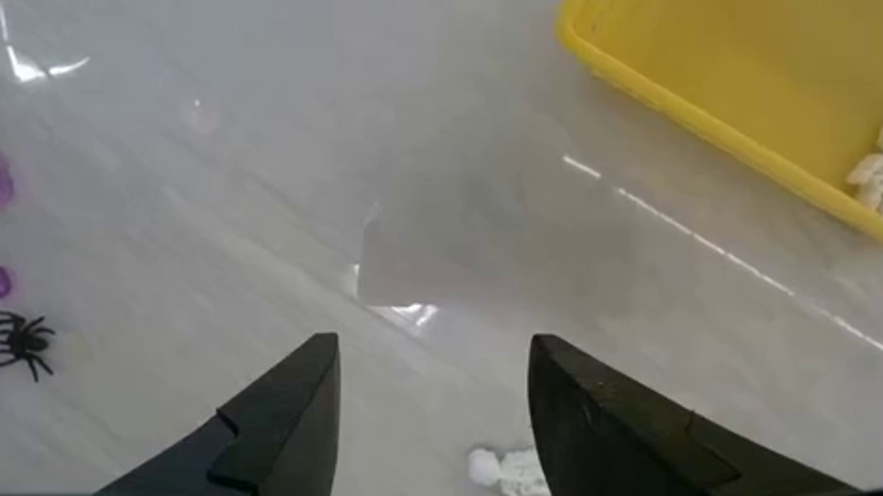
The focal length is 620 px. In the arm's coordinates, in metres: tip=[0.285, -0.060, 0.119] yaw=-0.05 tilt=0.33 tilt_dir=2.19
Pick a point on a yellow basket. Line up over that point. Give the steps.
Yellow basket: pixel (774, 61)
Spot straight below the gripper: (492, 286)
Offset right in the image ~ 0.092 m
Offset up in the image ~ 0.079 m
Image right, in the arm's axes = (cos(yaw), sin(yaw)) = (cos(-0.05), sin(-0.05)) = (0.999, -0.050)
Image up, in the arm's axes = (-sin(yaw), cos(yaw)) = (0.050, 0.999)
Move = offset right * image right + offset up * image up = 0.092 * (0.999, -0.050) + 0.079 * (0.050, 0.999) = (0.096, 0.074) m
Goal = tip + move = (0.285, -0.060) + (0.096, 0.074) = (0.381, 0.014) m
Distance to move = sqrt(0.096**2 + 0.074**2) = 0.121 m
Lined up before moving (within 0.02 m)? 0.121 >= 0.02, so no
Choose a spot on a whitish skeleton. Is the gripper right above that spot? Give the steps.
Whitish skeleton: pixel (508, 474)
Spot straight below the gripper: (492, 286)
Offset right in the image ~ 0.008 m
Offset up in the image ~ -0.071 m
Image right, in the arm's axes = (cos(yaw), sin(yaw)) = (cos(-0.05), sin(-0.05)) = (0.999, -0.050)
Image up, in the arm's axes = (-sin(yaw), cos(yaw)) = (0.050, 0.999)
Move = offset right * image right + offset up * image up = 0.008 * (0.999, -0.050) + (-0.071) * (0.050, 0.999) = (0.004, -0.071) m
Goal = tip + move = (0.285, -0.060) + (0.004, -0.071) = (0.289, -0.131) m
Distance to move = sqrt(0.004**2 + (-0.071)**2) = 0.071 m
Lined up (within 0.02 m)? 0.071 >= 0.02, so no
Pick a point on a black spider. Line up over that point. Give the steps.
Black spider: pixel (21, 334)
Spot straight below the gripper: (492, 286)
Offset right in the image ~ -0.196 m
Offset up in the image ~ -0.025 m
Image right, in the arm's axes = (cos(yaw), sin(yaw)) = (cos(-0.05), sin(-0.05)) = (0.999, -0.050)
Image up, in the arm's axes = (-sin(yaw), cos(yaw)) = (0.050, 0.999)
Move = offset right * image right + offset up * image up = -0.196 * (0.999, -0.050) + (-0.025) * (0.050, 0.999) = (-0.197, -0.015) m
Goal = tip + move = (0.285, -0.060) + (-0.197, -0.015) = (0.088, -0.075) m
Distance to move = sqrt((-0.197)**2 + (-0.015)**2) = 0.198 m
Lined up before moving (within 0.02 m)? 0.198 >= 0.02, so no
